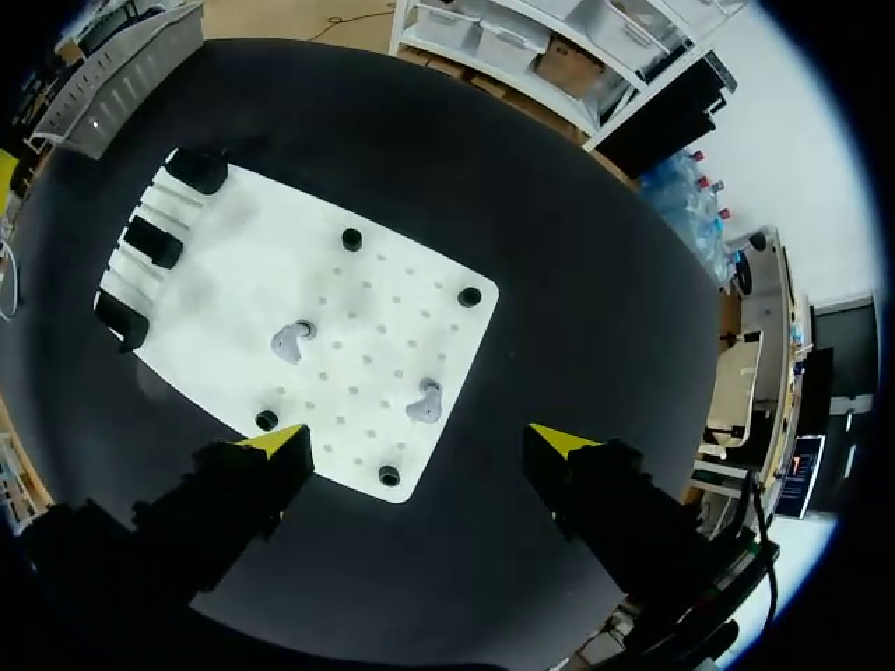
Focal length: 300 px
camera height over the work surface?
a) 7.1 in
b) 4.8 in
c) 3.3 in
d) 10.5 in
a
